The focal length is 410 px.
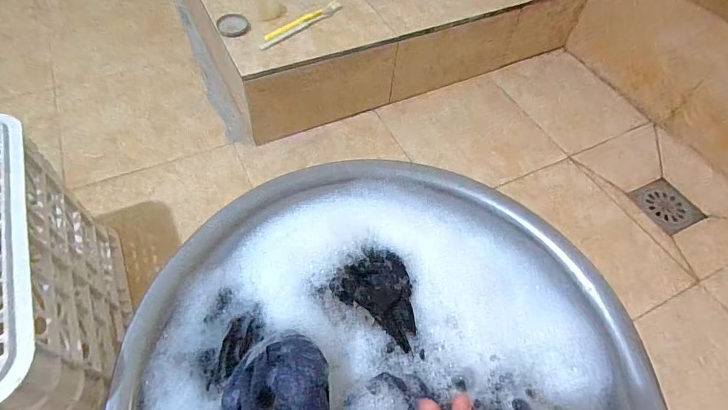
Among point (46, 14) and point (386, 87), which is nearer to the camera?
point (386, 87)

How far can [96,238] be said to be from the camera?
59.6cm

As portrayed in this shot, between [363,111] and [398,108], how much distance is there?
0.080 metres

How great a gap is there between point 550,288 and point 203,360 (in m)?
0.420

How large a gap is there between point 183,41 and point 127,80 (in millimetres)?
182

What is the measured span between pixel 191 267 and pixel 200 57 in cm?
67.3

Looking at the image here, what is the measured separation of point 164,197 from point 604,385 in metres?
0.699

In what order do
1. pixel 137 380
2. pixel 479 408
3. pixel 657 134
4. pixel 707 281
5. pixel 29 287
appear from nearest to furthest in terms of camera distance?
pixel 29 287
pixel 137 380
pixel 479 408
pixel 707 281
pixel 657 134

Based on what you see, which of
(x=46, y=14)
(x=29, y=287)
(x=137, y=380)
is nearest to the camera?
(x=29, y=287)

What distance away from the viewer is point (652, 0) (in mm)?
873

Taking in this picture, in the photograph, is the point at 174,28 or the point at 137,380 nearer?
the point at 137,380

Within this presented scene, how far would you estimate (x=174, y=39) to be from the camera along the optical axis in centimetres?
100.5

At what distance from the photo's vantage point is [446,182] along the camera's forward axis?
59.1 cm

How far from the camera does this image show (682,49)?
85.4 centimetres

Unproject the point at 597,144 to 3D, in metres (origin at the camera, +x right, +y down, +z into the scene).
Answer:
(0.487, -0.126, 0.878)

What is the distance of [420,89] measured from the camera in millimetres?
919

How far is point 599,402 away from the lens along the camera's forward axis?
0.460 m

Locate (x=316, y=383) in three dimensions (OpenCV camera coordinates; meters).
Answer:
(-0.046, 0.172, 0.401)

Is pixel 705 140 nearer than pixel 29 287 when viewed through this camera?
No

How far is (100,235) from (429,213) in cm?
48.8

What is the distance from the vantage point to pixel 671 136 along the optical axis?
0.913m

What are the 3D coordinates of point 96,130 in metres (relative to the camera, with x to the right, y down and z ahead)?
(-0.523, -0.147, 0.792)

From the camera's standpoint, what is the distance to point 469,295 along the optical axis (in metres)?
0.529
